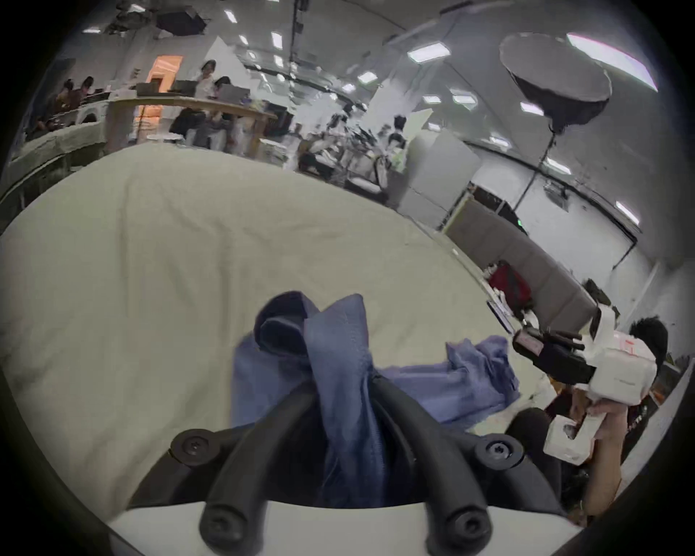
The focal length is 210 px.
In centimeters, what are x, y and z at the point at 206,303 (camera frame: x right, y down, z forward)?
(-16.5, 2.9, 20.3)

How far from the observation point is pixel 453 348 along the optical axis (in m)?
0.33

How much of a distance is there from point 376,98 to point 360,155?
108.90 inches

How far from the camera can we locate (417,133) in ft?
10.07

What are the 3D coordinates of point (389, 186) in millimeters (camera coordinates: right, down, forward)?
(773, -1728, 3559)

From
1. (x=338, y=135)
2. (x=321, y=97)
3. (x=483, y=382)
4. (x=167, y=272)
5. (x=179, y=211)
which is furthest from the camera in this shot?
(x=321, y=97)

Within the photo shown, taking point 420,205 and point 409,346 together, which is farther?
point 420,205

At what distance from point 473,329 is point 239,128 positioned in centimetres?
271.5

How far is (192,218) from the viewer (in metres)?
0.30

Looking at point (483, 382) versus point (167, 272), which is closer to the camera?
point (167, 272)

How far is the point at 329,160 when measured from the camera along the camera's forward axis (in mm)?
3326

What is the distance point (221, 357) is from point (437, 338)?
0.35 m

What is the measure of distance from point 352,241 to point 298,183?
430mm

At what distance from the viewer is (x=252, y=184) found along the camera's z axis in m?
0.55

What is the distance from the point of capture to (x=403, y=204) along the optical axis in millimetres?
3240

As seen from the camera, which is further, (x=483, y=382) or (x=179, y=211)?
(x=179, y=211)

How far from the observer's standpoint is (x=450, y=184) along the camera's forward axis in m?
3.03

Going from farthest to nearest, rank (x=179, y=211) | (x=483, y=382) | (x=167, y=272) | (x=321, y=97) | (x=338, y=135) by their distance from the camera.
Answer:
(x=321, y=97), (x=338, y=135), (x=179, y=211), (x=483, y=382), (x=167, y=272)

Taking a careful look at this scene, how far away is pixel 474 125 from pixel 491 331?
9.46m

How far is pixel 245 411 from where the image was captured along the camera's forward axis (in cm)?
13.9

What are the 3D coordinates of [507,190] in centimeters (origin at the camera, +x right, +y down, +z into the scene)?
(527.1, -292.2, 509.9)

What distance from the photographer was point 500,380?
240 millimetres

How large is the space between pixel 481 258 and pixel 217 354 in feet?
4.42
